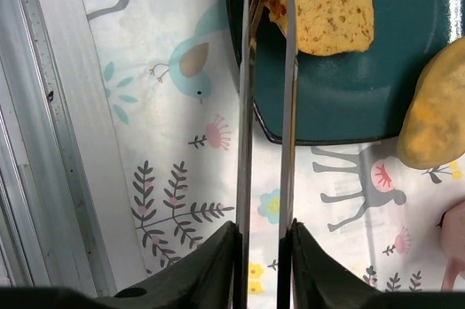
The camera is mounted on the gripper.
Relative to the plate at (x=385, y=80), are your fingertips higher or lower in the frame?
Lower.
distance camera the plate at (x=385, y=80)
Around 25.3 centimetres.
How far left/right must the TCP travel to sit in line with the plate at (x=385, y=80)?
Right 8.3 centimetres.
